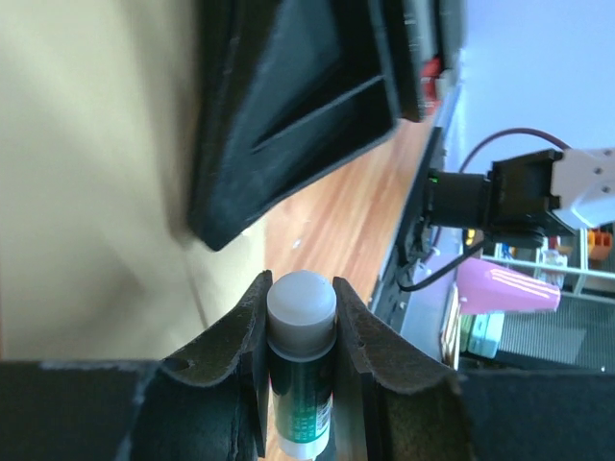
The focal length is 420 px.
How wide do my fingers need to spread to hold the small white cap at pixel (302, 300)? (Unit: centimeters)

1.7

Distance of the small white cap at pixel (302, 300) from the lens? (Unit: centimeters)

10.5

